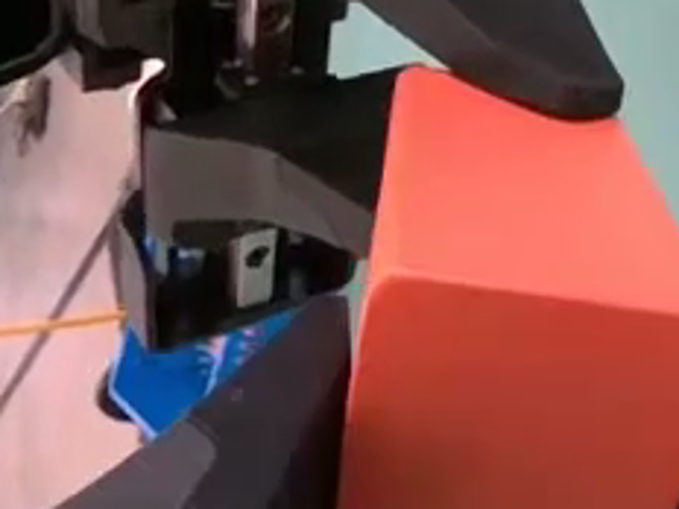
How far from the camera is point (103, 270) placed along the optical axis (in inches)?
117.99

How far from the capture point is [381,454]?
3.19 inches

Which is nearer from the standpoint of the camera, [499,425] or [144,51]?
[499,425]

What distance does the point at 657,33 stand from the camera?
0.328 meters

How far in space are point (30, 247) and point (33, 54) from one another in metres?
3.611

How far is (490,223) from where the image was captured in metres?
0.084

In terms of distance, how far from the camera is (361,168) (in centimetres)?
15.8

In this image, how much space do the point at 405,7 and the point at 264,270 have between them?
116 mm

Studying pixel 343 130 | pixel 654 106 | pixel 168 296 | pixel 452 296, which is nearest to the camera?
pixel 452 296

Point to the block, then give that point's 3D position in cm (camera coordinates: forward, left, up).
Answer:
(519,332), at (7.4, -1.4, -0.6)

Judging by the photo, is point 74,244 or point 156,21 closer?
point 156,21

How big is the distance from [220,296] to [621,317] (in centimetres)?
16.6

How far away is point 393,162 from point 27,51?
11.0 cm

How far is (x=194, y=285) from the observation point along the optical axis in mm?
225

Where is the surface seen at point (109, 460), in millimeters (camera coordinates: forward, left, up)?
(2702, 625, -562)

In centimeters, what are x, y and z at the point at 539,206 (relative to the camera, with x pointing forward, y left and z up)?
(8.8, -1.9, 0.5)

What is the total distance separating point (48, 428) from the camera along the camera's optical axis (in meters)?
3.101

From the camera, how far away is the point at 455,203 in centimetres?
8.7
